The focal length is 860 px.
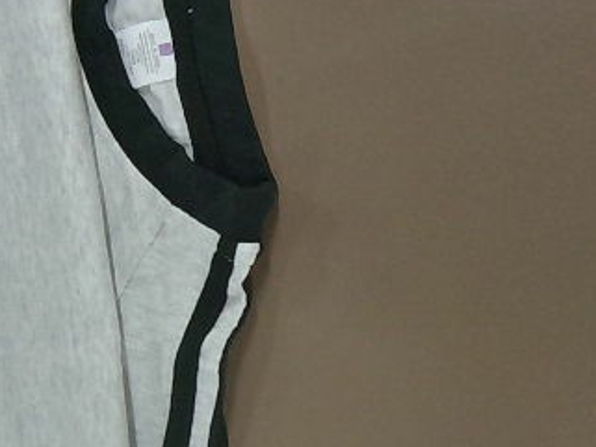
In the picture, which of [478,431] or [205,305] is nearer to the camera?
[478,431]

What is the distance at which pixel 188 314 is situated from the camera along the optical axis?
345 mm

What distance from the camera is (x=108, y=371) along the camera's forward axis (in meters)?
0.356

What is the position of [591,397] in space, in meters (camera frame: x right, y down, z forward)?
(0.101, 0.060, 0.295)

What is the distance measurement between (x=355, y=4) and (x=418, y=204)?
0.081 meters

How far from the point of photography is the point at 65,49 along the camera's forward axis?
1.217 feet

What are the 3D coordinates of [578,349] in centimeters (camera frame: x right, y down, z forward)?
(9.8, 4.4, 29.6)

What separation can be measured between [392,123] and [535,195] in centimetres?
5.9

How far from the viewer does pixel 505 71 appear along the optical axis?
0.307 metres

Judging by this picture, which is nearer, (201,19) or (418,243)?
(418,243)

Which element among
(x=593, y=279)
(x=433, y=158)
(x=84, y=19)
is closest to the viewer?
(x=593, y=279)

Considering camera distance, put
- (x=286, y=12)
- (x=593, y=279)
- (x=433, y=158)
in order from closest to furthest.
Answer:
(x=593, y=279) < (x=433, y=158) < (x=286, y=12)

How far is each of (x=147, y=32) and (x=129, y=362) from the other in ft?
0.451

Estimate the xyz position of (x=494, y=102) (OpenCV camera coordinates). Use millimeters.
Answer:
(71, -44, 308)

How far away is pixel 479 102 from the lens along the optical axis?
0.310 meters

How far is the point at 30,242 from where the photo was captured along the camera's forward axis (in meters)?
0.372

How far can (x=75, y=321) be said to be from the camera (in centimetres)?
36.2

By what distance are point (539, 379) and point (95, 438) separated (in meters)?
0.182

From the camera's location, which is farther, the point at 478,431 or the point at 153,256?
the point at 153,256

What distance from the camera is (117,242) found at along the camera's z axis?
36.1 centimetres

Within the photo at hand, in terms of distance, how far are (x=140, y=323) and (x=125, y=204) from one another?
0.164ft

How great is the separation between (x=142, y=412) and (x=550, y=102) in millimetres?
203

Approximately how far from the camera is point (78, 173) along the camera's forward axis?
36.5cm
